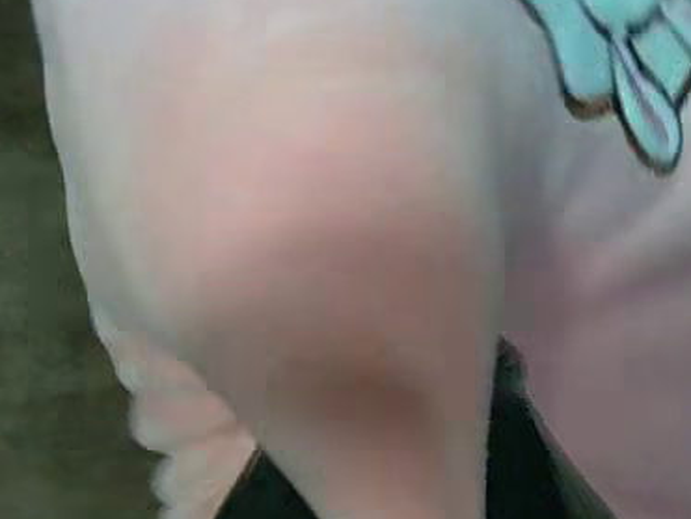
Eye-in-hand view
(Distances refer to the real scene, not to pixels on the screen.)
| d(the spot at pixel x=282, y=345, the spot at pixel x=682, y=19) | 0.104 metres |
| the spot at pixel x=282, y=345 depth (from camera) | 0.064 metres |
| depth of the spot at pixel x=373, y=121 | 0.073 metres |
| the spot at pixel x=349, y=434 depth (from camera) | 0.062 metres |
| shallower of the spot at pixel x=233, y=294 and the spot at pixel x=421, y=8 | the spot at pixel x=233, y=294 |
